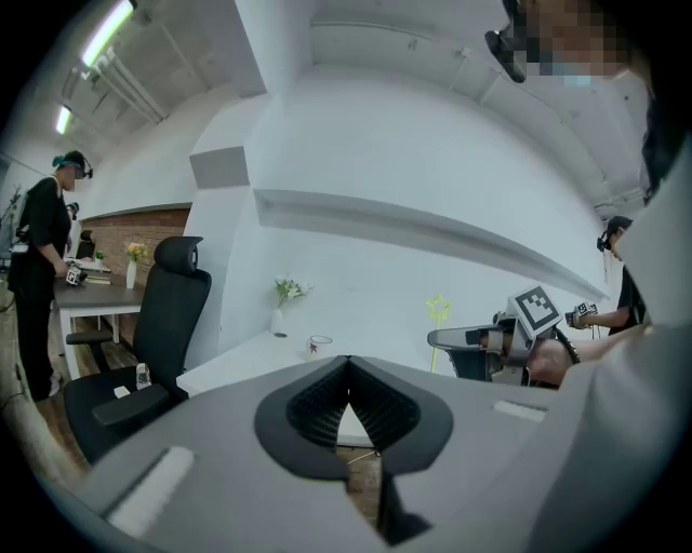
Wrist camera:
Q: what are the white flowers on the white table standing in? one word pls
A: Vase
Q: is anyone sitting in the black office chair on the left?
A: No, nobody's sitting in it.
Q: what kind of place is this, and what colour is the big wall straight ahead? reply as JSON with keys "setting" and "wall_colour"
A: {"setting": "indoor room", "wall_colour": "white"}
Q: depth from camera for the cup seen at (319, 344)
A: 504mm
